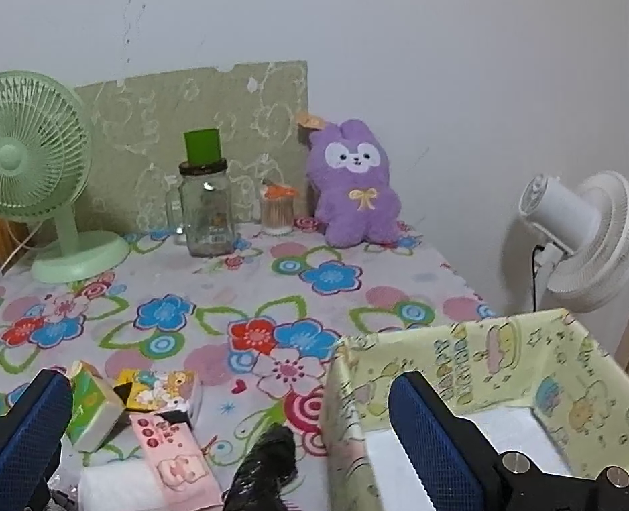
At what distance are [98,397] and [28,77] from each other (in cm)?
39.4

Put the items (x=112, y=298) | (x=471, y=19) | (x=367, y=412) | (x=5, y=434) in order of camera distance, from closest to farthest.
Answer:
(x=5, y=434)
(x=367, y=412)
(x=112, y=298)
(x=471, y=19)

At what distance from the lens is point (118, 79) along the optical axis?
1.940 ft

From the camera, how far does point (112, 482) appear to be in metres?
0.221

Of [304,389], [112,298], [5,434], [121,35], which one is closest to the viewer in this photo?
[5,434]

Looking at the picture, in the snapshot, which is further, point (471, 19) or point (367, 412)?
point (471, 19)

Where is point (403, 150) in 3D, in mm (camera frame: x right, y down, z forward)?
(169, -190, 736)

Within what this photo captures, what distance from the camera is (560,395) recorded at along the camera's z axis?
265 millimetres

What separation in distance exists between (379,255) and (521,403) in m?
0.327

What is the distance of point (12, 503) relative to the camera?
0.056 m

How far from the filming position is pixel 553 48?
699 mm

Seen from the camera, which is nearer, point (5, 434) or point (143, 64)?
point (5, 434)

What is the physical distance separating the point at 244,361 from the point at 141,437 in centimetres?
14.4

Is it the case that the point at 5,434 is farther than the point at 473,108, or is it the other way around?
the point at 473,108

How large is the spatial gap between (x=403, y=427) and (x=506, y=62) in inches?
32.26

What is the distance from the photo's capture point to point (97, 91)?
590mm

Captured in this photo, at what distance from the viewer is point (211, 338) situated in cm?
41.8

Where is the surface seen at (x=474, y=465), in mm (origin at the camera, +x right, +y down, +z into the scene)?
(35, 42, 73)

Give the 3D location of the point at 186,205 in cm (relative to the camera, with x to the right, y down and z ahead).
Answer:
(-18.2, -7.2, 56.9)

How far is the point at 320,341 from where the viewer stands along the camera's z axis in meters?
0.415

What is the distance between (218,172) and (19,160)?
27.5cm

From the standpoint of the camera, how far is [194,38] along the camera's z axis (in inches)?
23.32

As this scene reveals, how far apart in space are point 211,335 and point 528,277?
2.646ft
